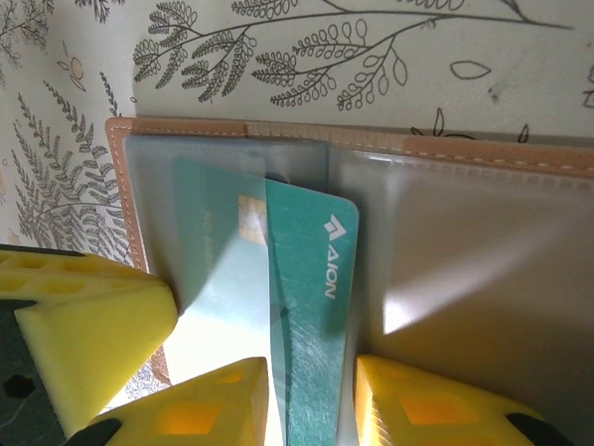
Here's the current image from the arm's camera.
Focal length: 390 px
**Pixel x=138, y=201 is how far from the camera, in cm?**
12.4cm.

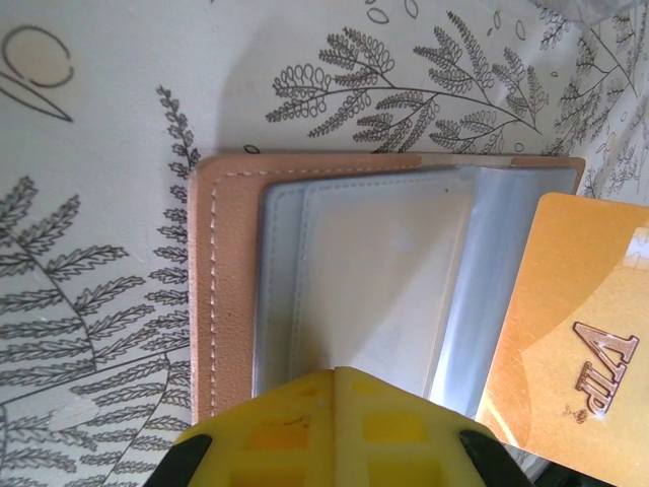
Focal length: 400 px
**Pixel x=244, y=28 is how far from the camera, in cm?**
6.7cm.

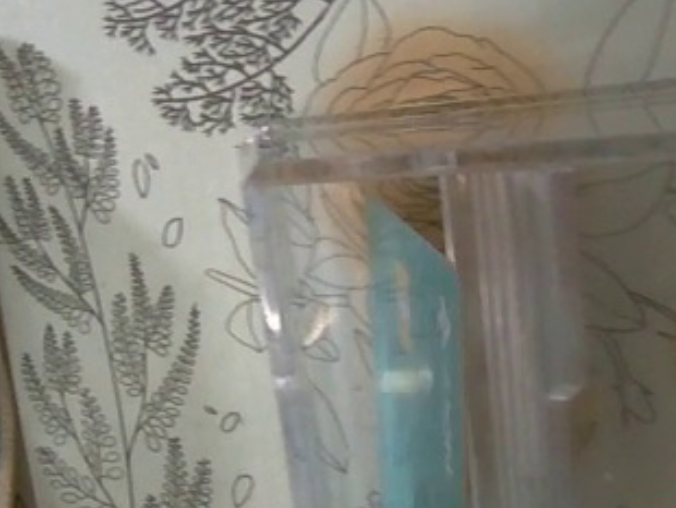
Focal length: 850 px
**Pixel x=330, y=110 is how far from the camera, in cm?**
13.4cm.

